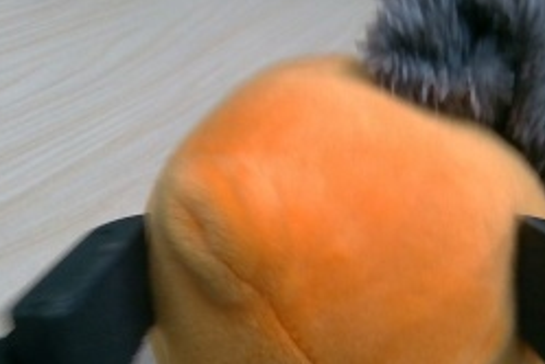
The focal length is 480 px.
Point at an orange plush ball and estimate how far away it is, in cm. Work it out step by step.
Pixel: (338, 200)
Opposite edges: (152, 265), (511, 265)
Apparent size = 511 - 152 = 359 px
Physical size ≈ 6.5 cm
Distance = focal length · physical size / apparent size = 480 · 6.5 / 359 = 8.7 cm
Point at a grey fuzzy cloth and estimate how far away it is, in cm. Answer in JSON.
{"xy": [493, 38], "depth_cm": 10.5}
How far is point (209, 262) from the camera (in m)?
0.079
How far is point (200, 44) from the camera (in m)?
0.333
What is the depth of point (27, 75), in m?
0.278
